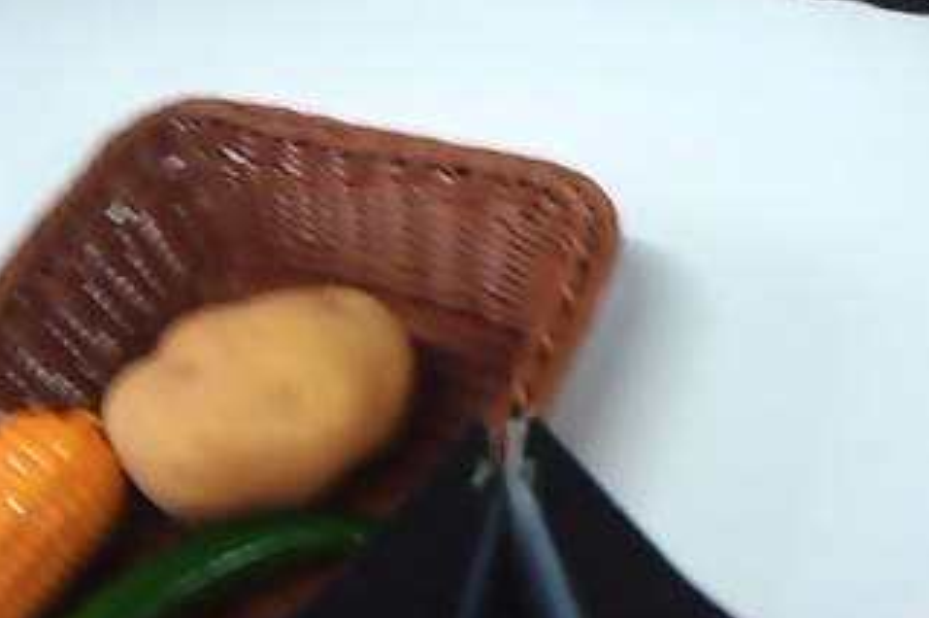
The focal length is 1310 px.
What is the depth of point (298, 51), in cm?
60.1
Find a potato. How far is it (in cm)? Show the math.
Pixel: (257, 397)
Edge pixels: (110, 445), (414, 363)
Size in the image = sqrt((414 - 110)**2 + (445 - 363)**2) = 315 px
Real size ~ 9.2 cm
Depth = focal length * real size / size in the image = 1310 * 9.2 / 315 = 38.3 cm
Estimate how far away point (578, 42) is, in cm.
58.2
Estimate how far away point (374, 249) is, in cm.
46.9
